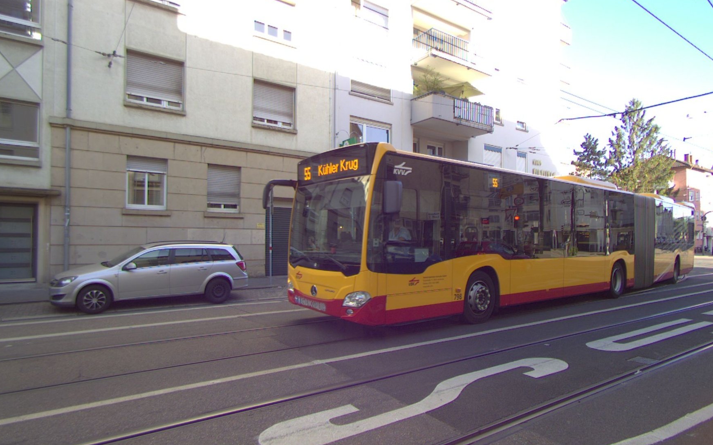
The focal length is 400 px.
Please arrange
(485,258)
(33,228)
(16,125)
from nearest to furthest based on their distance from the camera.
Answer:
(485,258) < (33,228) < (16,125)

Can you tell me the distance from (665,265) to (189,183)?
651 inches

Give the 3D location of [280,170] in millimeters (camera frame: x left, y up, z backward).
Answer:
(2944, 1912, -15425)

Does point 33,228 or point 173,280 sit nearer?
point 173,280

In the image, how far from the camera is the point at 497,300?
758 cm

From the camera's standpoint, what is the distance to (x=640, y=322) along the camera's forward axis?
7216mm

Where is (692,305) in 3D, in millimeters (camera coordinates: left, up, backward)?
(-7453, -1764, -9085)

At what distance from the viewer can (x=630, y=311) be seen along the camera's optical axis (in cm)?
837

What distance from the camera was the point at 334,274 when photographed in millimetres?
7095

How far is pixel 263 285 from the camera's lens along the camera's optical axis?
12.7 meters

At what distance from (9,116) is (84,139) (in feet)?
12.5

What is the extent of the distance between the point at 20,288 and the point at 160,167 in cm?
503

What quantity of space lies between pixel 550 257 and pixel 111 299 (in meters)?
10.3

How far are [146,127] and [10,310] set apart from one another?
6.47 meters

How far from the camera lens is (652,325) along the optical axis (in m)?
6.96

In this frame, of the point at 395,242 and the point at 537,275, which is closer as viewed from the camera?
the point at 395,242

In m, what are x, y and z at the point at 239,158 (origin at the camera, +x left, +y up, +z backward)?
(4.25, 2.23, -14.50)

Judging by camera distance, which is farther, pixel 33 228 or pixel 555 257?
pixel 33 228

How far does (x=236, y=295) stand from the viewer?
35.5ft

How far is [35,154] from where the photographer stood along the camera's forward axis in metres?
11.1

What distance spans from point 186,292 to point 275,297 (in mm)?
2458

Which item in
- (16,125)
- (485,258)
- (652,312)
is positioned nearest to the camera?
(485,258)

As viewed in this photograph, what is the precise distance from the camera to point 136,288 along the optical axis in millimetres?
9081
